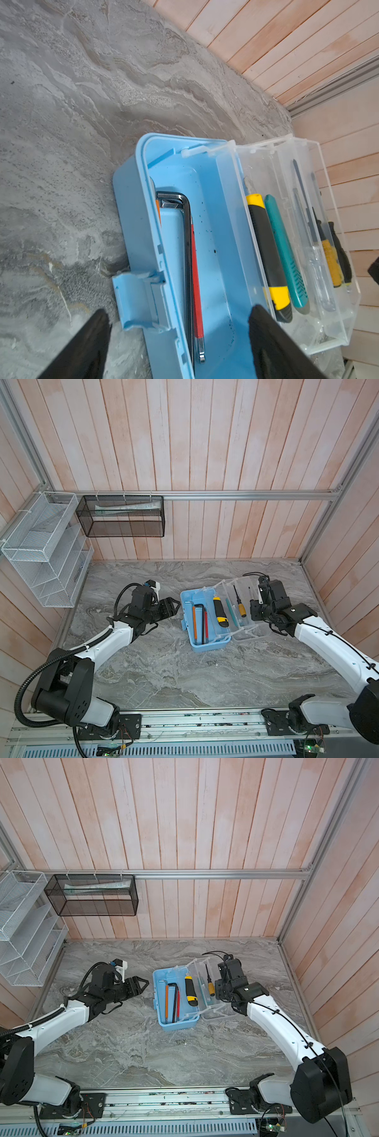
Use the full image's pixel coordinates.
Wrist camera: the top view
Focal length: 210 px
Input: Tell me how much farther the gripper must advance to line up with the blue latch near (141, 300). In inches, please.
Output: Roughly 3.0 in
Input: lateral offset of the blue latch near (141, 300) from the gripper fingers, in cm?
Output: Left by 3.3 cm
